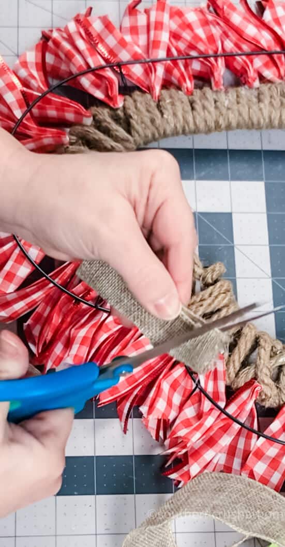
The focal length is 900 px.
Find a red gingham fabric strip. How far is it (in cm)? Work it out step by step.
Location: (220, 436)
Endpoints: (183, 481), (258, 385)
Size in pixels = √((258 − 183)² + (481 − 385)²) = 122 px
Physical size ≈ 8.5 cm
Depth = focal length × physical size / size in pixels = 900 × 8.5 / 122 = 62.7 cm
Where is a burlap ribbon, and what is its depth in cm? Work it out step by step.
Location: (153, 325)
Endpoints: (79, 268), (214, 358)
Size in pixels = √((214 − 79)² + (358 − 268)²) = 162 px
Physical size ≈ 9.6 cm
Depth = focal length × physical size / size in pixels = 900 × 9.6 / 162 = 53.3 cm
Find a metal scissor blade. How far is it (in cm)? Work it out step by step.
Location: (186, 337)
Endpoints: (101, 370), (272, 311)
Size in pixels = √((272 − 101)² + (370 − 311)²) = 181 px
Physical size ≈ 10.1 cm
Depth = focal length × physical size / size in pixels = 900 × 10.1 / 181 = 50.2 cm
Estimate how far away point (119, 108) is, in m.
0.638
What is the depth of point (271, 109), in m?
0.643
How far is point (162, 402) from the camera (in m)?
0.626
